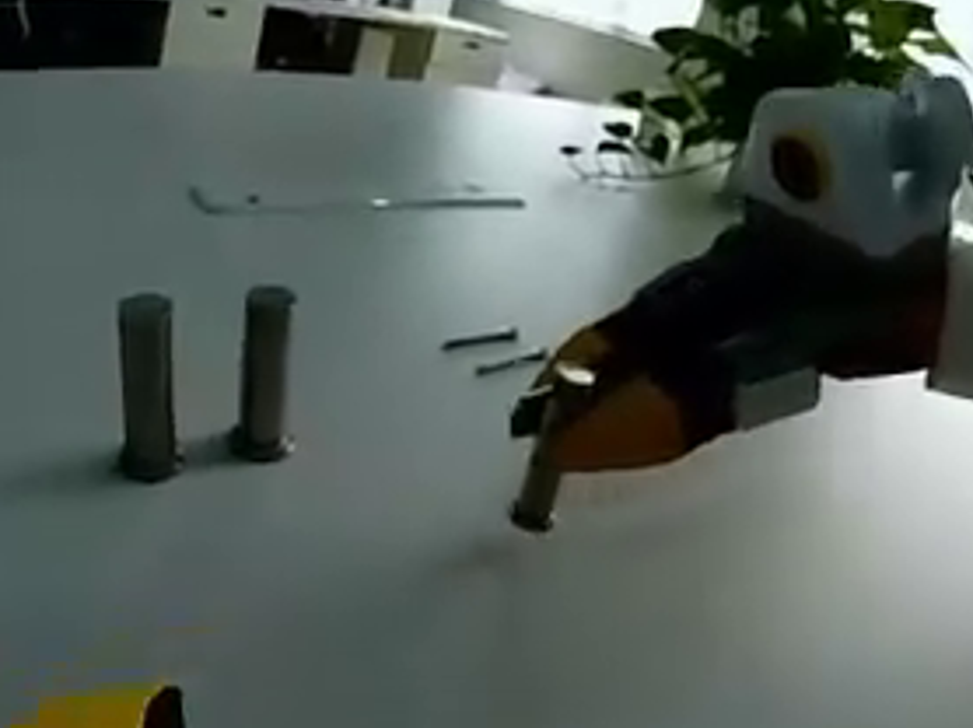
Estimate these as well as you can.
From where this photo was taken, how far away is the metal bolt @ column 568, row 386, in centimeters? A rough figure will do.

about 25 cm

